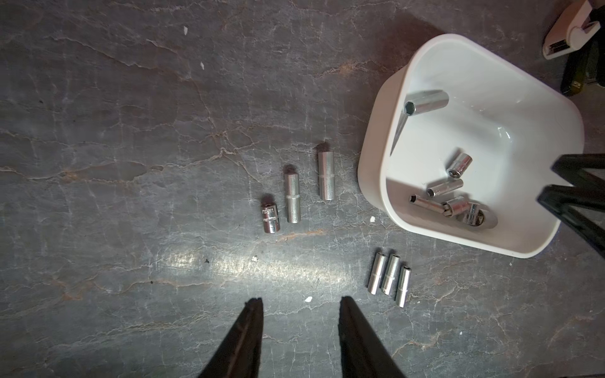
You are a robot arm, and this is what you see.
What's the sideways correction so the jaws line up with the side group seen at (292, 196)? Answer: 0.3 inches to the left
Along the direction of approach, how far does the side group seen at (292, 196) lie ahead of the tips? Answer: 5.2 inches
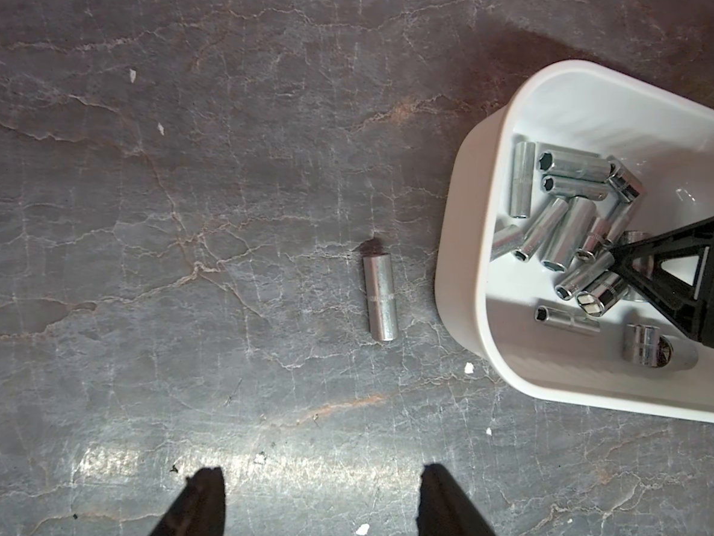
What's the sideways correction so the jaws line up with the loose socket? Answer: 1.4 inches to the right
Along the direction of approach, how far does the loose socket lie ahead of the tips? Answer: 5.5 inches
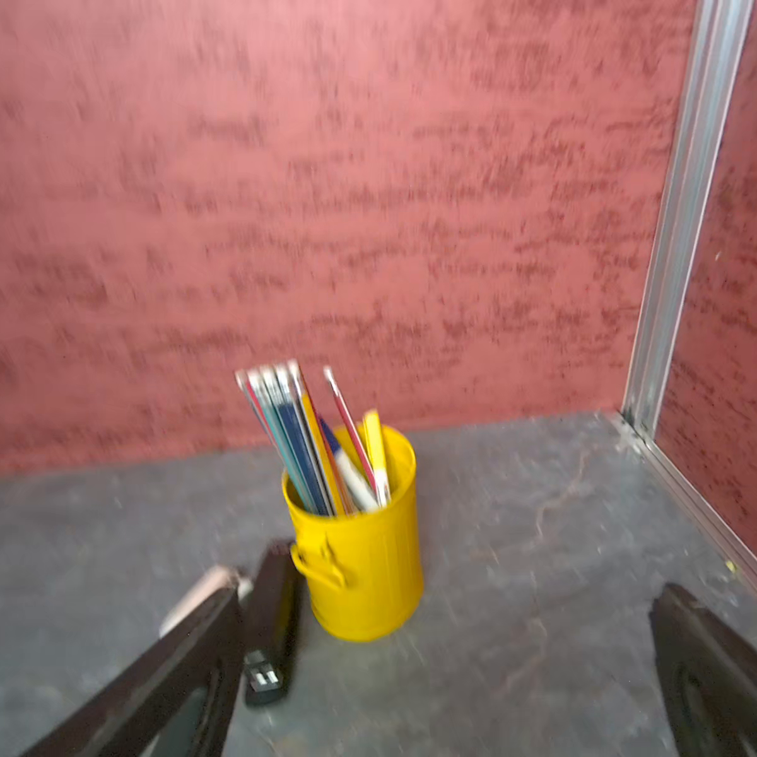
What's the sideways correction so the jaws line up with the yellow pencil bucket seen at (362, 564)? Answer: 2.2 inches to the left
Along the direction of approach, how far does the black stapler seen at (269, 629) lie ahead of the tips? Answer: 4.7 inches
